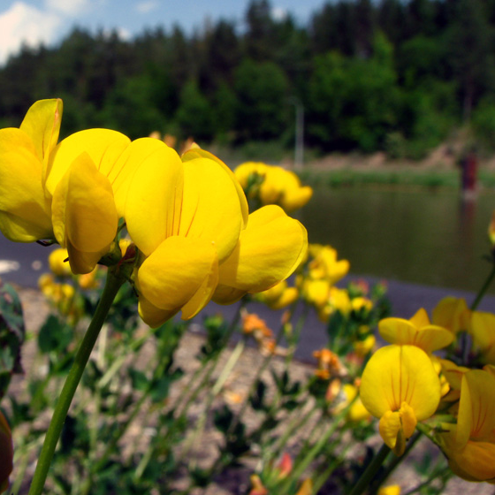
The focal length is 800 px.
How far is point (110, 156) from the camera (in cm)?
7.2
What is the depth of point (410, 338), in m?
0.083
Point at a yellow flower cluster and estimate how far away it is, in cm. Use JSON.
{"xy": [150, 205], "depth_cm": 6.6}
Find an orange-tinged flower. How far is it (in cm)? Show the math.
Pixel: (399, 392)
Opposite edges: (397, 454), (402, 345)
Size in pixels = √((402 - 397)² + (454 - 345)²) = 109 px
True size ≈ 1.1 cm
Depth = focal length · true size / size in pixels = 800 · 1.1 / 109 = 8.1 cm
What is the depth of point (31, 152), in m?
0.071
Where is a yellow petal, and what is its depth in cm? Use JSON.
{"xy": [84, 215], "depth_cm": 6.4}
